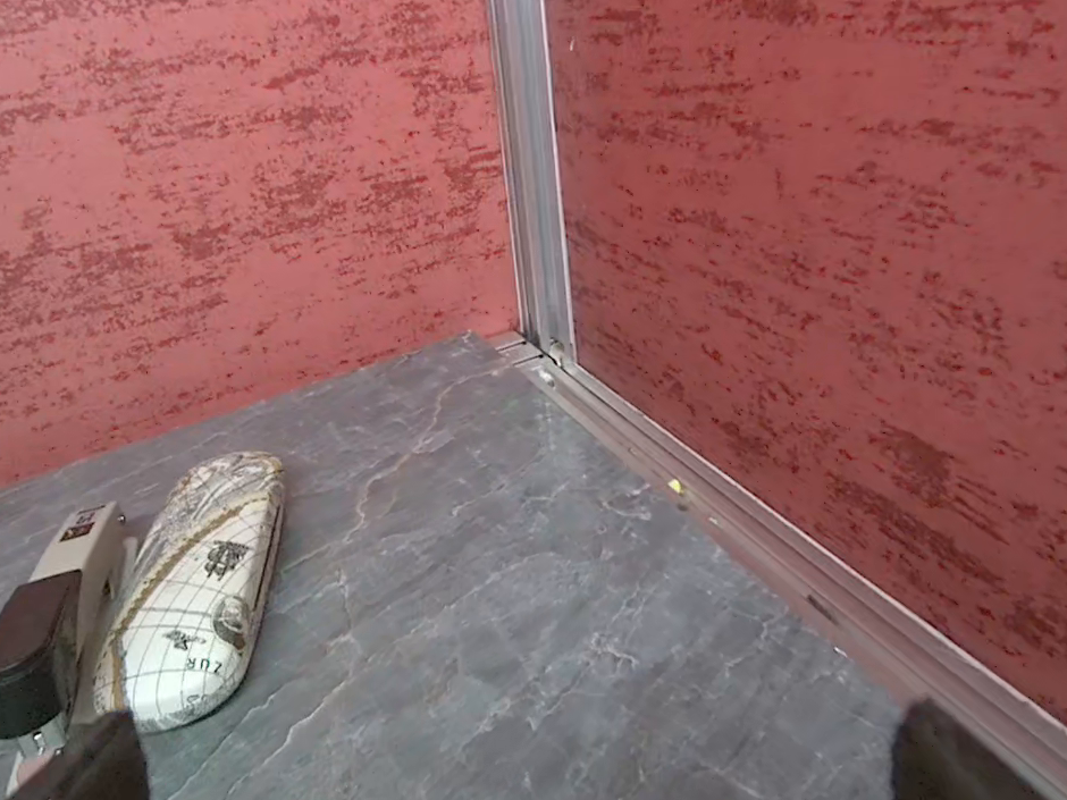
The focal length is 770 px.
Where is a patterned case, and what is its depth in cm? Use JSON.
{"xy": [203, 589], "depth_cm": 32.7}
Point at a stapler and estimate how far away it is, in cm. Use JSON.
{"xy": [66, 629], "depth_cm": 29.4}
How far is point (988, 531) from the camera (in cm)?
33.0
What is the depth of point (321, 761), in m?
0.290
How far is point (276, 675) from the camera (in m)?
0.327
